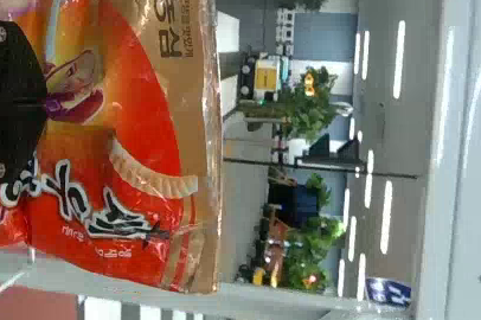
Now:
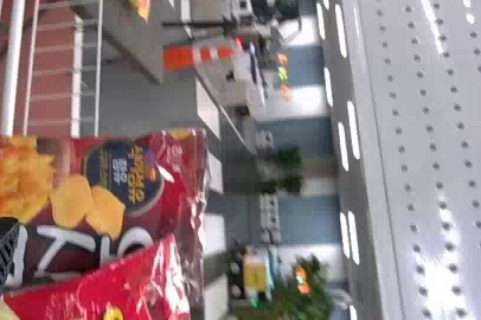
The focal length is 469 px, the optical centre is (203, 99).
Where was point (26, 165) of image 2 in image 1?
out of view
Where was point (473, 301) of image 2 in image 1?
out of view
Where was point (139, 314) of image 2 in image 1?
out of view
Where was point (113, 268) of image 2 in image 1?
out of view
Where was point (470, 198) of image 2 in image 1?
out of view
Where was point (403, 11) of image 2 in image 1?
out of view
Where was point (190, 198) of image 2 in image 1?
out of view
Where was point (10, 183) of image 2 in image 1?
out of view
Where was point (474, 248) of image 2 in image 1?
out of view
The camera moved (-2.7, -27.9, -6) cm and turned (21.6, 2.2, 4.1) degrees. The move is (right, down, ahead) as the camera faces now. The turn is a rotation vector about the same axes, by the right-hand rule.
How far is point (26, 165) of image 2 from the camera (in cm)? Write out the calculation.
Same point in image 1: out of view, so can't triangulate
Estimated depth ≈ 36.3 cm
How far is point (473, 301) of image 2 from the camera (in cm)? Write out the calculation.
Same point in image 1: out of view, so can't triangulate
Estimated depth ≈ 36.2 cm
